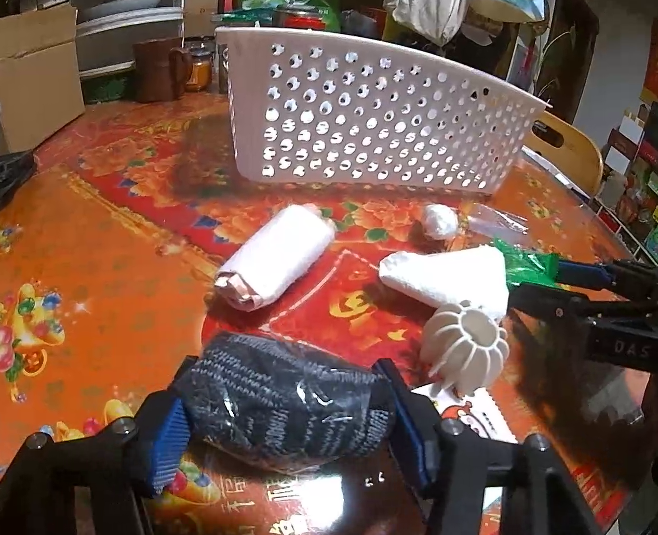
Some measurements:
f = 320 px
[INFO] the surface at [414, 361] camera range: 15.4 cm
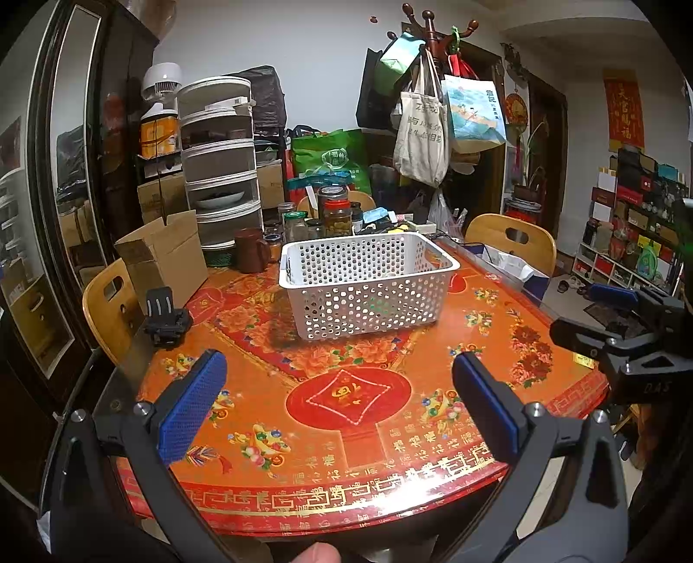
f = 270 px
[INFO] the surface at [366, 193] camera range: 134.4 cm
